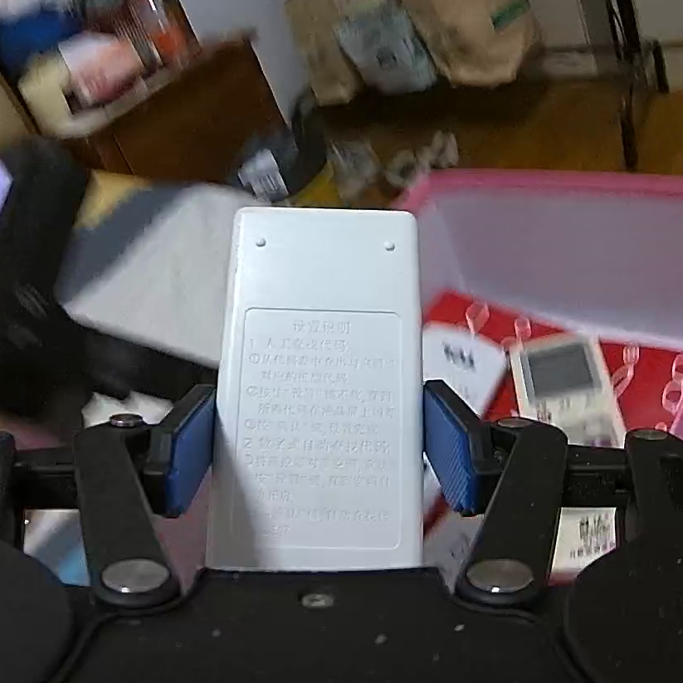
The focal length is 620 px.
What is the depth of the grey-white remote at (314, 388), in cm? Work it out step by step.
Real size ≈ 4.3 cm
Edge pixels: (217, 388), (421, 389)
Size in the image = √((421 − 217)² + (389 − 388)²) = 204 px
Distance = focal length × real size / size in the image = 620 × 4.3 / 204 = 13.1 cm
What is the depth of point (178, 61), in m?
1.165
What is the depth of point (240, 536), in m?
0.116
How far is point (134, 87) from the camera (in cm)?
108.9
